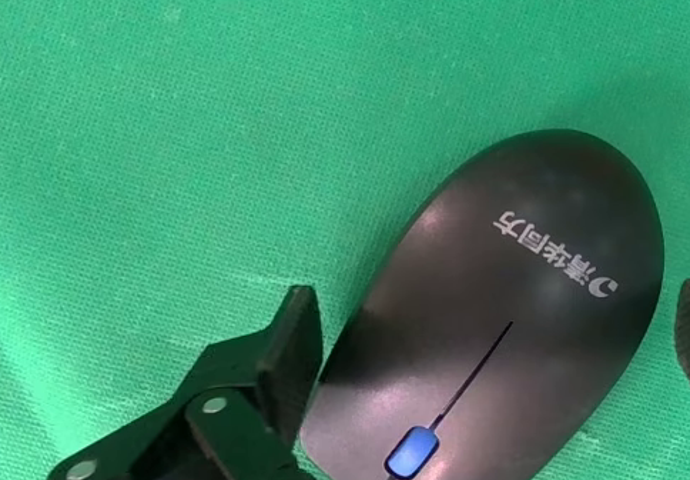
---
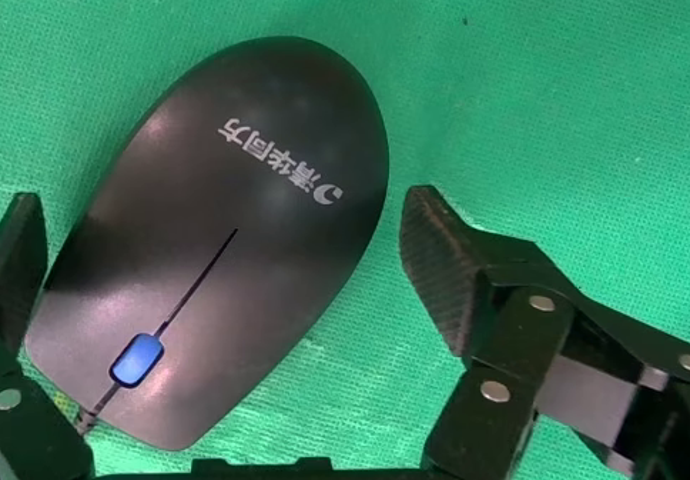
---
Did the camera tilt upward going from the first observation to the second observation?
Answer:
no
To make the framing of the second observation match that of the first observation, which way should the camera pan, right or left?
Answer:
left
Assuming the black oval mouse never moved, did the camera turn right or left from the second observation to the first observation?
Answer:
left
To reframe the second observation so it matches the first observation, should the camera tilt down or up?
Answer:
up
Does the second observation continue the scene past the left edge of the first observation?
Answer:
no
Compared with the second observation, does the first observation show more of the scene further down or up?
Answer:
up
